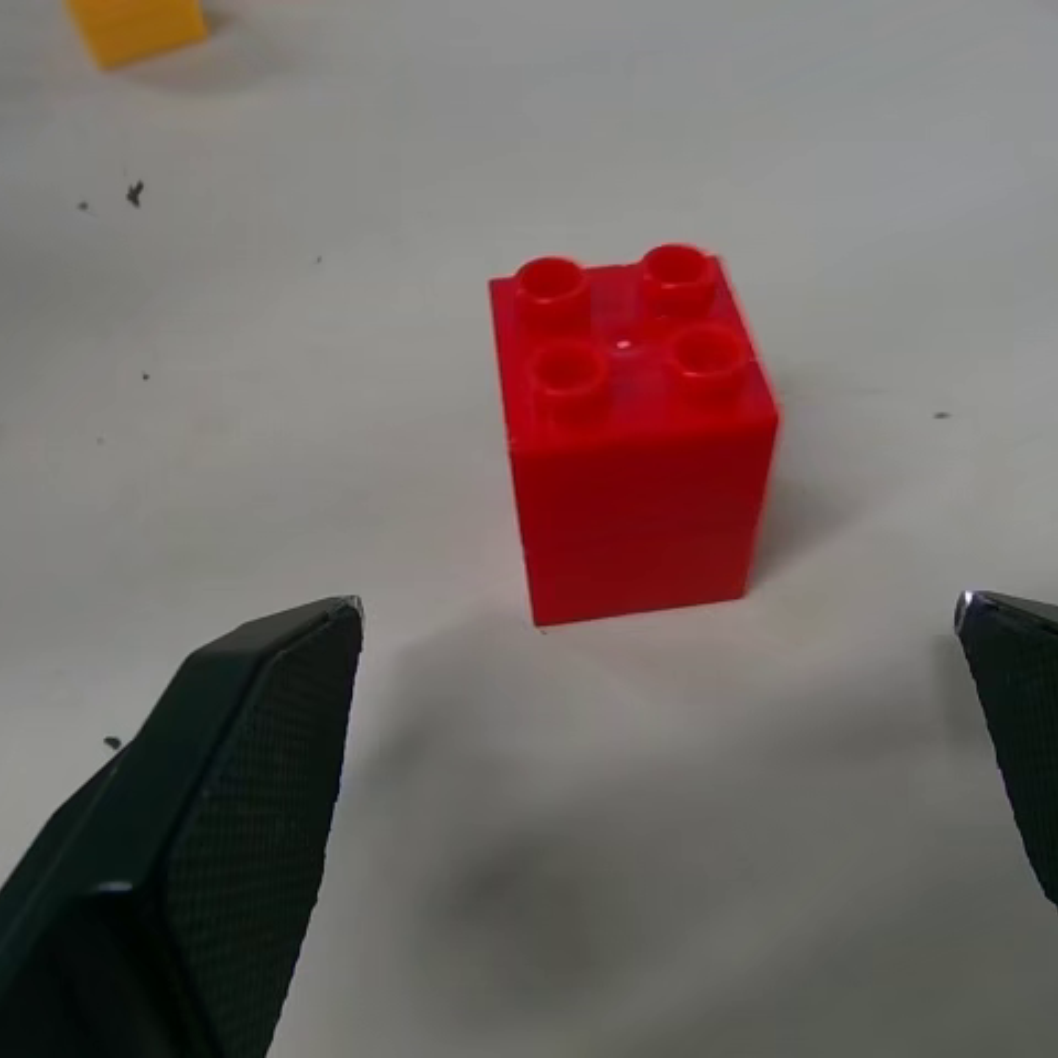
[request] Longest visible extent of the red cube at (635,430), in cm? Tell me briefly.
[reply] The overall length of the red cube at (635,430) works out to 4.6 cm.
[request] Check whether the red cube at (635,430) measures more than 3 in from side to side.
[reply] no
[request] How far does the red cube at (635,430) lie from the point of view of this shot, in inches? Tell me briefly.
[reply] The red cube at (635,430) sits 3.8 in from the camera.
